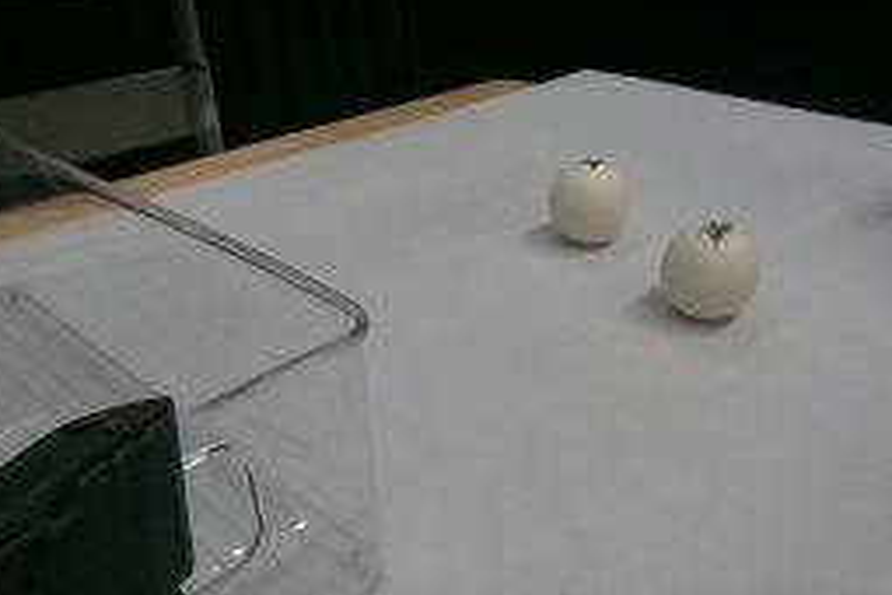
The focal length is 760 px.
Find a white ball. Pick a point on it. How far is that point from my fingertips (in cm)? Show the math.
Where the fingertips would meet: pixel (558, 446), depth ≈ 11.2 cm
White ball: pixel (708, 264), depth ≈ 29.6 cm
Forward = object depth − fingertip depth = 29.6 − 11.2 = 18.4 cm
Right of the fingertips ≈ 7.6 cm
Down from the fingertips ≈ -6.0 cm
Total distance = √(forward² + right² + down²) = √(18.4² + 7.6² + (-6.0)²) = 20.8 cm
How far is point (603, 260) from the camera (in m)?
0.365
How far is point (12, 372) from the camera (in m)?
0.281
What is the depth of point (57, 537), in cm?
6.6
